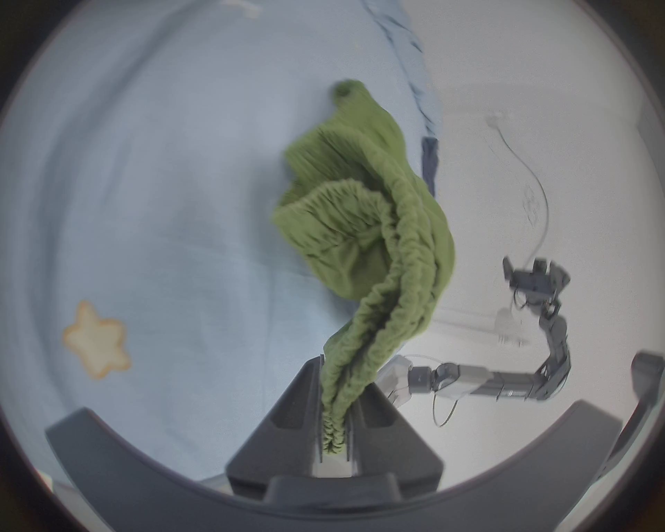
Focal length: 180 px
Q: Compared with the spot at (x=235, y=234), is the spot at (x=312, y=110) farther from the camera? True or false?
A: true
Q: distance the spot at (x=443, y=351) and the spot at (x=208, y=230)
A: around 1046 millimeters
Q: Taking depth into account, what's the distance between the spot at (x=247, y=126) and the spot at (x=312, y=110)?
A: around 74 millimeters
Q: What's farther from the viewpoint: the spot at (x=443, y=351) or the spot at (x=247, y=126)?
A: the spot at (x=443, y=351)
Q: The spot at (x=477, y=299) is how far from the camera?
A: around 753 millimeters
